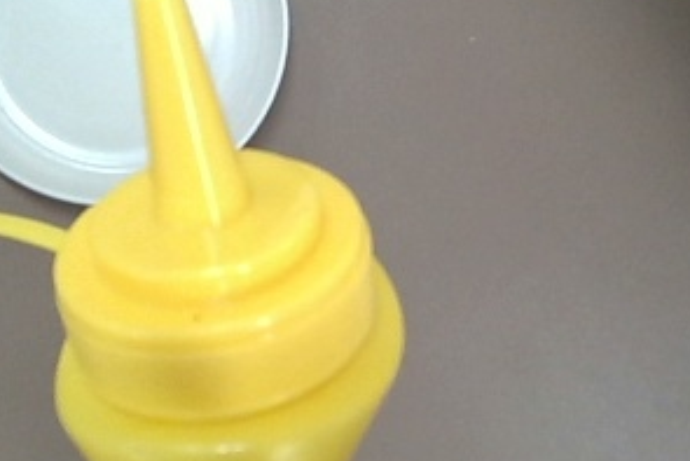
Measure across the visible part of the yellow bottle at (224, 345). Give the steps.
Physical size ≈ 4.2 cm
Opposite edges: (84, 453), (367, 235)
Size in pixels = √((367 - 84)² + (453 - 235)²) = 357 px
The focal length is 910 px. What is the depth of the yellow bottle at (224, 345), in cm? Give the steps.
Distance from the camera = focal length × physical size / size in pixels = 910 × 4.2 / 357 = 10.7 cm
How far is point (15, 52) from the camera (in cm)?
51.0
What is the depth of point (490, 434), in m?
0.563
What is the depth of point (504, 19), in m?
0.542
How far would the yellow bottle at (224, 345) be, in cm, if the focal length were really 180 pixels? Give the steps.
Distance from the camera = focal length × physical size / size in pixels = 180 × 4.2 / 357 = 2.1 cm
